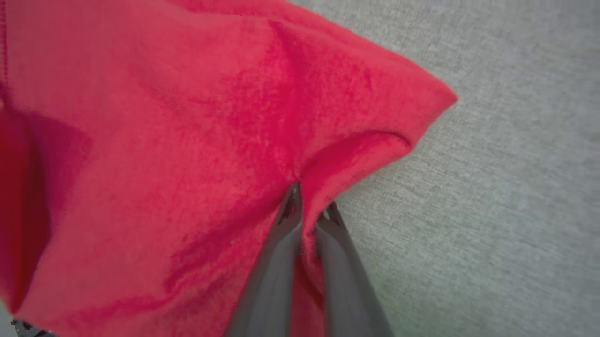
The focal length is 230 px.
* **depth at the point at <176, 230>:** 10.3 centimeters
* **the point at <308, 159> depth value:** 9.2 centimeters
* **estimated depth of the point at <131, 20>:** 10.9 centimeters
* **depth of the point at <134, 42>:** 10.8 centimeters
* **the point at <308, 159> to the point at <134, 42> straight line:** 10.3 centimeters
* **the point at <78, 208> distance from the point at <283, 11>:** 13.2 centimeters
* **range the point at <176, 230> to the point at <290, 69>:** 8.8 centimeters
